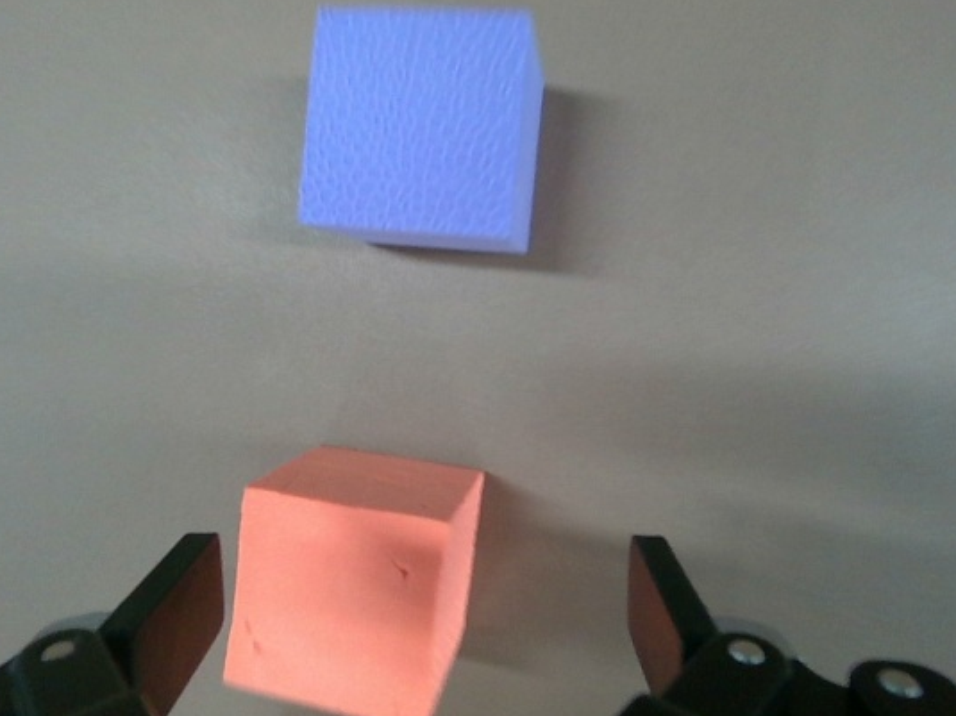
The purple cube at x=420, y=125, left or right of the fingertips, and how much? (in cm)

Should be 0.3 centimetres to the left.

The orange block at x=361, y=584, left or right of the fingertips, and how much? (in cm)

Should be 1.9 centimetres to the left.

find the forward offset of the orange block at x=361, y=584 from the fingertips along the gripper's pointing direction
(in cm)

2.4 centimetres forward.

